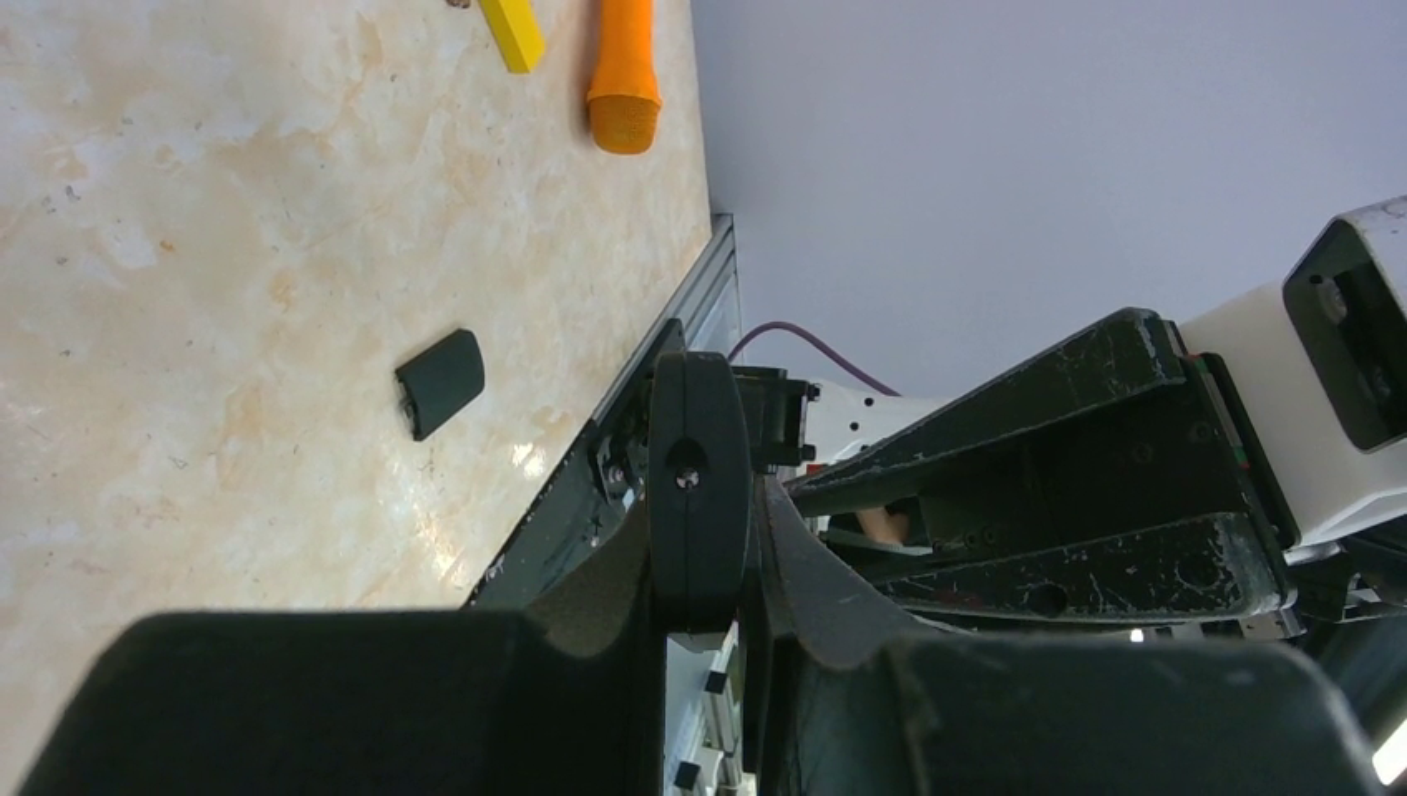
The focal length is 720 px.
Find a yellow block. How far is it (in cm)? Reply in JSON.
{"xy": [525, 37], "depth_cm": 38.5}
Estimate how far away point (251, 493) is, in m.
0.266
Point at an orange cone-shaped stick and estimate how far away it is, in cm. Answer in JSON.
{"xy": [623, 98], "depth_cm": 46.6}
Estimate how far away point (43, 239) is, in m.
0.196
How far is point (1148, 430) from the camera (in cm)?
17.6
